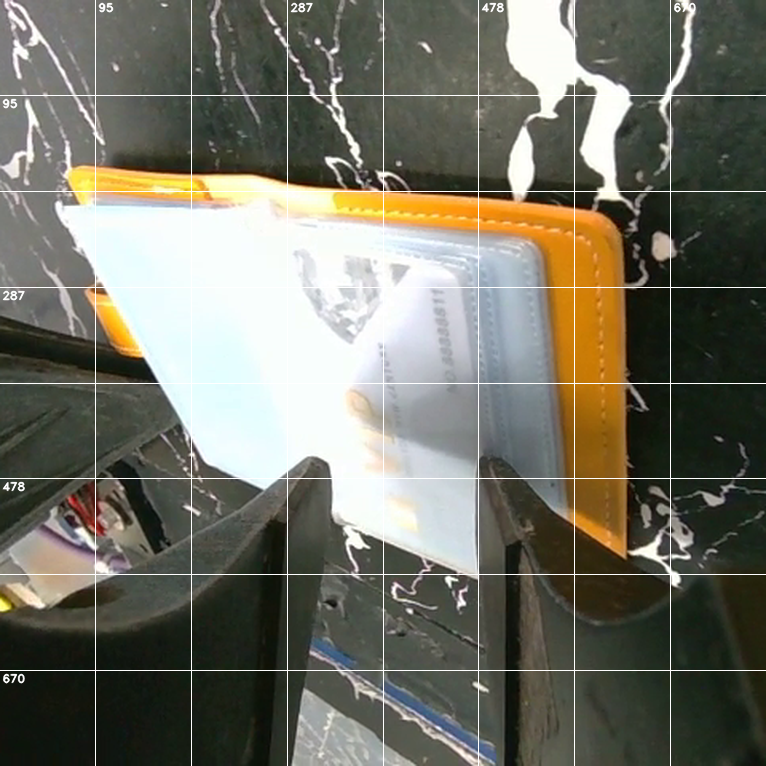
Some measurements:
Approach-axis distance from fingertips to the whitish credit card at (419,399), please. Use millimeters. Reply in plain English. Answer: 13 mm more.
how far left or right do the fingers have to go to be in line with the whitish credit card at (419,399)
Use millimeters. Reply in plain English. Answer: 5 mm to the right, more or less.
